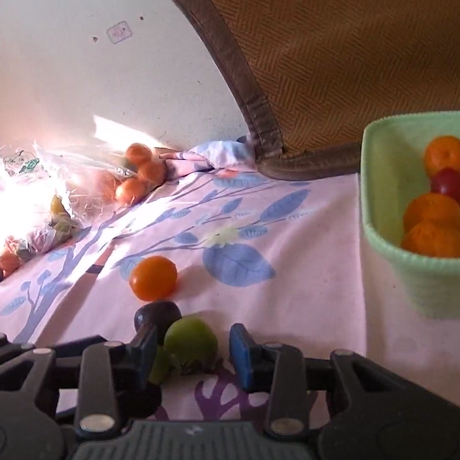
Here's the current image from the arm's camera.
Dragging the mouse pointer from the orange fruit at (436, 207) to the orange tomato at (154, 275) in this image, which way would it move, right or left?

left

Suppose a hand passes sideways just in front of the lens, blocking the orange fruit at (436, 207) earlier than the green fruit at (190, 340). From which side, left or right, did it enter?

right

